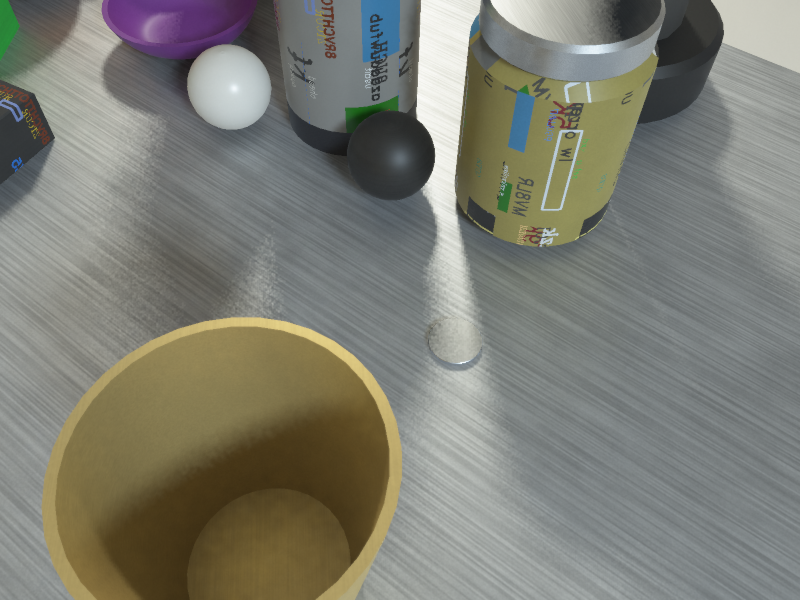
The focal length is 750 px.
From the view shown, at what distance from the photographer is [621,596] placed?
9.73 inches

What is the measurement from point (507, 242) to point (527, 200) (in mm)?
34

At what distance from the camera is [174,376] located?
8.23 inches

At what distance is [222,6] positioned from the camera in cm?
42.9

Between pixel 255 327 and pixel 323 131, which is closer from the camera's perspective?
pixel 255 327

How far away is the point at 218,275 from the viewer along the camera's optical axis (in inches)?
12.71

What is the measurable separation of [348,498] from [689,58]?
10.46 inches

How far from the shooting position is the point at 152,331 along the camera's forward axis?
30.5 centimetres

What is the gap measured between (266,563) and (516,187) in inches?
6.66

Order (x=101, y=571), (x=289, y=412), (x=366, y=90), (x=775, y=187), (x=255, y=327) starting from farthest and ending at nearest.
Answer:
(x=775, y=187)
(x=366, y=90)
(x=289, y=412)
(x=255, y=327)
(x=101, y=571)

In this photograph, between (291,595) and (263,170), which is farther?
(263,170)

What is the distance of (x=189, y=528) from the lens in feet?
0.81

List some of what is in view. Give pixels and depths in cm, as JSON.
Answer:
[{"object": "jar", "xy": [551, 112], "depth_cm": 26.8}, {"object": "coin", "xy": [455, 341], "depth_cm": 30.2}]

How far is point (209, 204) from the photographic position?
34.7 cm

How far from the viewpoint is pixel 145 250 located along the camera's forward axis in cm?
33.0

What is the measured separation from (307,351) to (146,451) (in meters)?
0.06

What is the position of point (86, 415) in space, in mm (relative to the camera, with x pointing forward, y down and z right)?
(189, 29, -79)

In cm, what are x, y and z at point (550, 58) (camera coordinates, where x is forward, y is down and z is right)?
(25.4, -8.2, 5.1)
